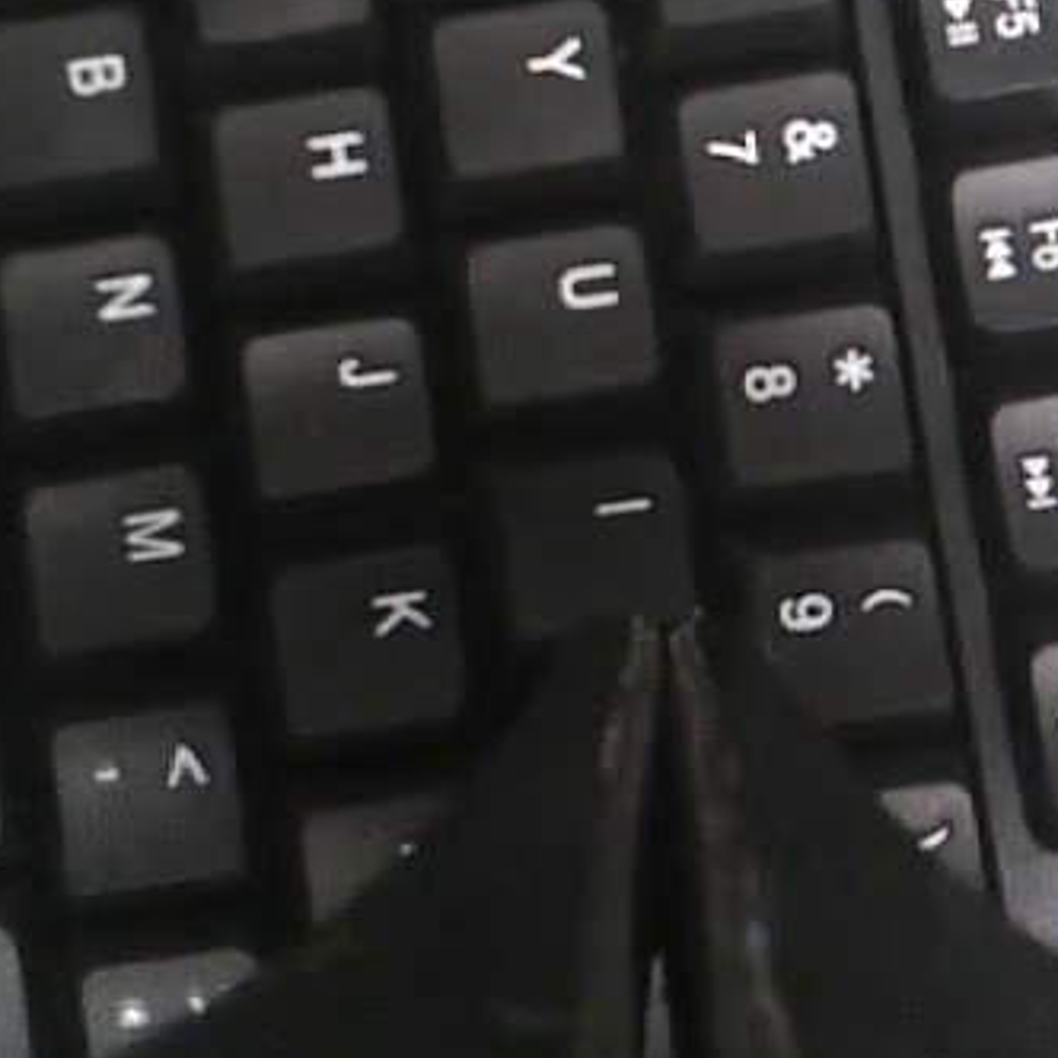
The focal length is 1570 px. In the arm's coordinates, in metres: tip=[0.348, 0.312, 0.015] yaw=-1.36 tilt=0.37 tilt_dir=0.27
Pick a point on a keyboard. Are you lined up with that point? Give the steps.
Keyboard: at (358, 183)
Spot straight below the gripper: (661, 800)
Gap right in the image ≈ -0.025 m
Gap up in the image ≈ 0.049 m
Image right, in the arm's axes = (cos(yaw), sin(yaw)) = (cos(-1.36), sin(-1.36)) = (0.209, -0.978)
Image up, in the arm's axes = (-sin(yaw), cos(yaw)) = (0.978, 0.209)
Move = gap right × image right + gap up × image up = -0.025 × (0.209, -0.978) + 0.049 × (0.978, 0.209) = (0.043, 0.035) m
Target = tip + move = (0.348, 0.312) + (0.043, 0.035) = (0.391, 0.347) m
Distance to move = √(0.043² + 0.035²) = 0.055 m
Lined up (within 0.02 m)? 0.055 ≥ 0.02, so no
